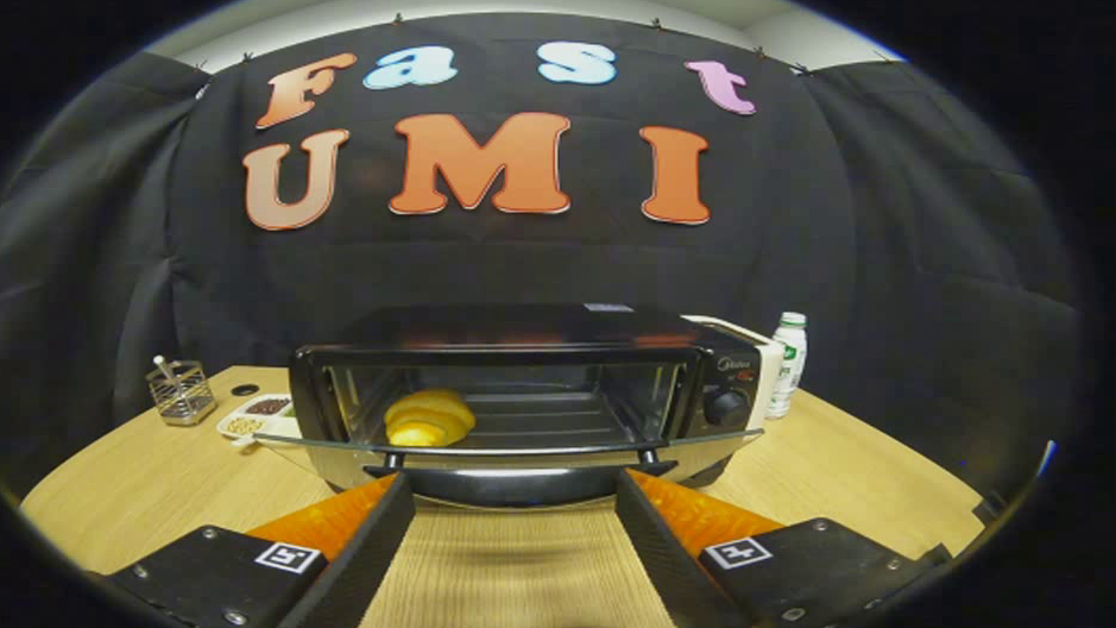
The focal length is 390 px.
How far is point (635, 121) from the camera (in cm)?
71.7
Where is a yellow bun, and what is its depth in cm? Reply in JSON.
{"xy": [429, 418], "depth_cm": 30.3}
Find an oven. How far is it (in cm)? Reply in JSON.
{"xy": [529, 389], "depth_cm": 46.8}
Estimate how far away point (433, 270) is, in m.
0.86
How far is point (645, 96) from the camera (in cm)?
69.0
